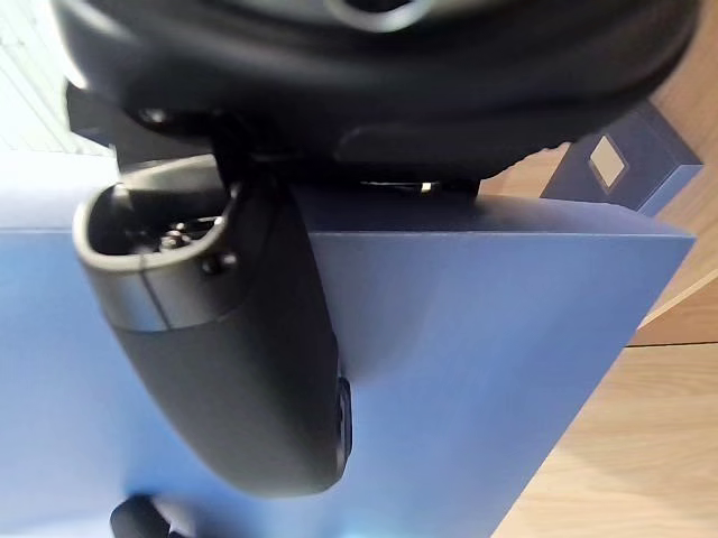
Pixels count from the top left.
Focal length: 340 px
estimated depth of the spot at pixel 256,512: 0.15 meters.
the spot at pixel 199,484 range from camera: 0.17 meters.
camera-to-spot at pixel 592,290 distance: 0.10 meters.
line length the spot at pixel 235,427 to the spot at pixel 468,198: 0.07 meters.
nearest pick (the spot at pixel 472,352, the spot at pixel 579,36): The spot at pixel 579,36.
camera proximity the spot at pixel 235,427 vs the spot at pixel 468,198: The spot at pixel 235,427.
